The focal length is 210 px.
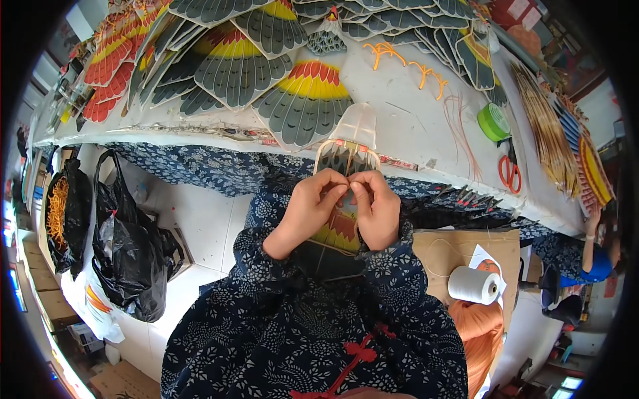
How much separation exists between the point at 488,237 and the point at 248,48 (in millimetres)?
1003

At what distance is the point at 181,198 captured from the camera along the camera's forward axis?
1.148 metres

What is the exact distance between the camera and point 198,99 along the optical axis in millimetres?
343

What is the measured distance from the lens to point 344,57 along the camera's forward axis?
0.403m

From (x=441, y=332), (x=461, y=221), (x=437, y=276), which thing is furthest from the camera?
(x=461, y=221)

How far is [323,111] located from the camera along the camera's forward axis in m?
0.352

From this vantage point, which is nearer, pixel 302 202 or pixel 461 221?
pixel 302 202

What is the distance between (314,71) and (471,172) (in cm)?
40.9

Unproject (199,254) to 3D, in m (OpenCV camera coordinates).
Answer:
(-0.744, 0.308, 1.086)

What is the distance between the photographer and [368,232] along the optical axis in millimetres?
280

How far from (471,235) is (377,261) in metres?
0.592

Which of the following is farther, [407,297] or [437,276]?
[437,276]

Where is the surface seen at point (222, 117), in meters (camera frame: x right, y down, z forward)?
(-0.194, -0.172, 0.348)

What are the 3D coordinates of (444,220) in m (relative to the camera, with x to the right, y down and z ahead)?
(0.614, 0.082, 0.887)

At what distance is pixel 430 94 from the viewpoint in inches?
16.19

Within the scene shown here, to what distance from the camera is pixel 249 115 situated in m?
0.353

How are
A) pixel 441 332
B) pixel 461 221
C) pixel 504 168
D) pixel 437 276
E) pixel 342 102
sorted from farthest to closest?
pixel 461 221 → pixel 437 276 → pixel 504 168 → pixel 342 102 → pixel 441 332

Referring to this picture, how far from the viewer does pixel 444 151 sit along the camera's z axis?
376 millimetres

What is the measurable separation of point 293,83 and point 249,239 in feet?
1.016

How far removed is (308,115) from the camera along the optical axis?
1.151 ft

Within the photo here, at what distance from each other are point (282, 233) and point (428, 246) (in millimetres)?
486

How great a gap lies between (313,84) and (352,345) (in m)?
0.463
